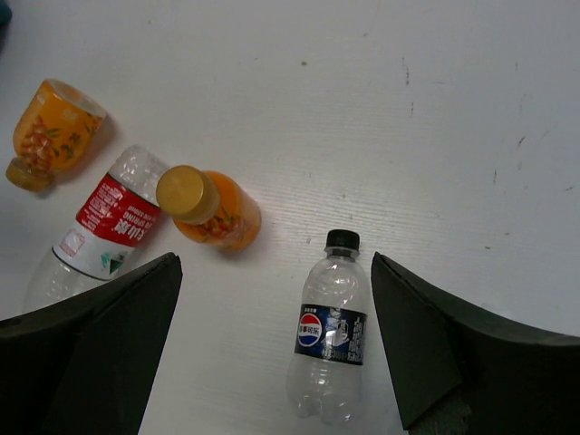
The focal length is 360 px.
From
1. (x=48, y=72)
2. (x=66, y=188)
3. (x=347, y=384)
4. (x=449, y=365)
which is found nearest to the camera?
(x=449, y=365)

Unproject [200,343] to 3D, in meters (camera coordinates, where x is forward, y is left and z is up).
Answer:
(0.349, 0.088, -0.120)

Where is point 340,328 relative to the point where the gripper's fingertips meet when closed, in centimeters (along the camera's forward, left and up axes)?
(12.9, -4.6, -6.7)

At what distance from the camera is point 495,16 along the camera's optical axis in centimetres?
36.6

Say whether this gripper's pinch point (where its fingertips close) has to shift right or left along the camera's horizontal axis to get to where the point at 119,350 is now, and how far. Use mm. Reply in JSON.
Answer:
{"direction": "left", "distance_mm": 40}

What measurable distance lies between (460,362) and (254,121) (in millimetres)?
352

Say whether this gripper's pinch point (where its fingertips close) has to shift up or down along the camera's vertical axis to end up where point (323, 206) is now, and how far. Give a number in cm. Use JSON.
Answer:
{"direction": "up", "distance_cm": 3.3}

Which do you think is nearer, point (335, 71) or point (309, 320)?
point (309, 320)

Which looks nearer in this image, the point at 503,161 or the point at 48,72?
the point at 503,161

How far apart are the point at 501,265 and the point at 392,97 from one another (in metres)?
0.195

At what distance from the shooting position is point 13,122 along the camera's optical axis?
43.9 centimetres

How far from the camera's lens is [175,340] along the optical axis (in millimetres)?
354

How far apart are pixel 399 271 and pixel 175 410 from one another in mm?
312

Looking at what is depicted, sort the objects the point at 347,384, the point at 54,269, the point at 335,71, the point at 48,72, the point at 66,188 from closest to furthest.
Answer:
the point at 347,384, the point at 54,269, the point at 335,71, the point at 66,188, the point at 48,72

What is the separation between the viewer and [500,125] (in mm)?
344

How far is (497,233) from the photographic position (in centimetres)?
32.5

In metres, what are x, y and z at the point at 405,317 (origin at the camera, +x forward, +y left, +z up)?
(0.106, -0.034, -0.028)

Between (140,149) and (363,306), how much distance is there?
0.834 ft

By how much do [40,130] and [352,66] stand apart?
32.9 cm

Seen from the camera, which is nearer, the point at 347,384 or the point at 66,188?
the point at 347,384

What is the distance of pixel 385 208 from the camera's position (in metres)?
0.346

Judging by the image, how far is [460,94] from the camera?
356 mm

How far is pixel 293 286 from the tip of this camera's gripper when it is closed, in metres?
0.202

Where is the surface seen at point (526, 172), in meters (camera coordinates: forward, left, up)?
(0.331, -0.223, 0.047)

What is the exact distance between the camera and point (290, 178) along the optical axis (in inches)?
14.47

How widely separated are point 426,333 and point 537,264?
0.292 m

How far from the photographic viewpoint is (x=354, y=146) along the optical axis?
364mm
